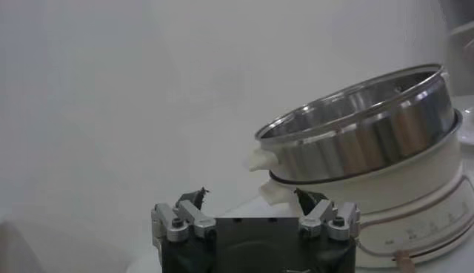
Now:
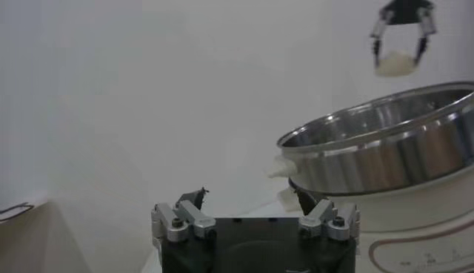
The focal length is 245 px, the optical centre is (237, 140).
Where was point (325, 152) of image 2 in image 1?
[304, 140]
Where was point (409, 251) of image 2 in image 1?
[391, 230]
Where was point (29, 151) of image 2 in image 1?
out of view
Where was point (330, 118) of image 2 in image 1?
[306, 108]
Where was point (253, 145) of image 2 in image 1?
[231, 142]
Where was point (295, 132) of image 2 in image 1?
[272, 125]
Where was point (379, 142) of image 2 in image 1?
[355, 125]
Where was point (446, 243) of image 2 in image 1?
[424, 218]
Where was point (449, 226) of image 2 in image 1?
[425, 202]
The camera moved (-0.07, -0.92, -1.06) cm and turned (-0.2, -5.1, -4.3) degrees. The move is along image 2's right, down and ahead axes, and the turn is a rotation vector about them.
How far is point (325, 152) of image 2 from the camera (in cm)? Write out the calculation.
In image 1: (304, 140)
Lens distortion: small
Corrected for the turn = (304, 140) rotated by (0.2, 5.1, 4.3) degrees = (328, 145)
Disparity in y = 145 - 152 = -7 px, too small to triangulate
Depth by eye ≈ 31.0 cm
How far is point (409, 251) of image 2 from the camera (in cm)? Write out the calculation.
In image 1: (391, 230)
Lens distortion: small
Corrected for the turn = (391, 230) rotated by (0.2, 5.1, 4.3) degrees = (415, 247)
Disparity in x = 415 - 409 = 6 px, too small to triangulate
Depth by eye ≈ 29.4 cm
